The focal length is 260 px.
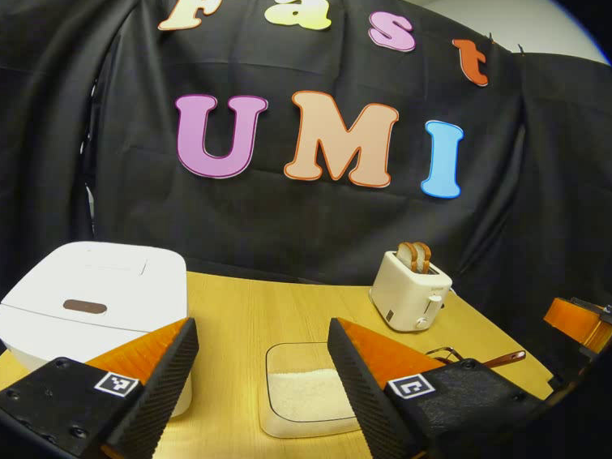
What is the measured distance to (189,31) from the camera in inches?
21.05

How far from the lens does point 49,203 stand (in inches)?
17.80

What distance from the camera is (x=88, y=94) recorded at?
0.46 metres

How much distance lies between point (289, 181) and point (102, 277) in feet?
1.89

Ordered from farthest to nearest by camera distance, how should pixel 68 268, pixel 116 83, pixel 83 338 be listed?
pixel 116 83, pixel 68 268, pixel 83 338

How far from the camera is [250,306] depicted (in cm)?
57.4

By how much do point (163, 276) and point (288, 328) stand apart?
32.3cm

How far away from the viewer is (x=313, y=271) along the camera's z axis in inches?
32.50

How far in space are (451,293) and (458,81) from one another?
0.83 m

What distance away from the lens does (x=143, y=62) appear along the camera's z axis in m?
0.54

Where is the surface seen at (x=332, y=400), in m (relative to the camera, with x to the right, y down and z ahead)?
(0.054, 0.300, 0.318)

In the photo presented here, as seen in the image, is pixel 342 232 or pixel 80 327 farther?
pixel 342 232

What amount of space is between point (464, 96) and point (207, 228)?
1020mm

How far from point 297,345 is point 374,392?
439 mm

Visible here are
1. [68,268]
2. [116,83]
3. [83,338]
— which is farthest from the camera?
[116,83]

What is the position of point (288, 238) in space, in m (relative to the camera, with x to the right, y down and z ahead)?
(-0.051, 0.033, 0.785)

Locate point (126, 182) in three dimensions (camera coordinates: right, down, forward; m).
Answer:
(-0.537, -0.156, 0.628)

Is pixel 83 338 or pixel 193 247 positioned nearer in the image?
pixel 83 338

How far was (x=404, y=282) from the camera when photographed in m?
0.54

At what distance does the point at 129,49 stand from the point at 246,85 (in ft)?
1.48

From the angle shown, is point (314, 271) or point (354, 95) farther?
point (314, 271)

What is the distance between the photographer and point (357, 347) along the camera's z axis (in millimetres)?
114

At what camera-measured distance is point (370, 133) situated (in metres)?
0.69
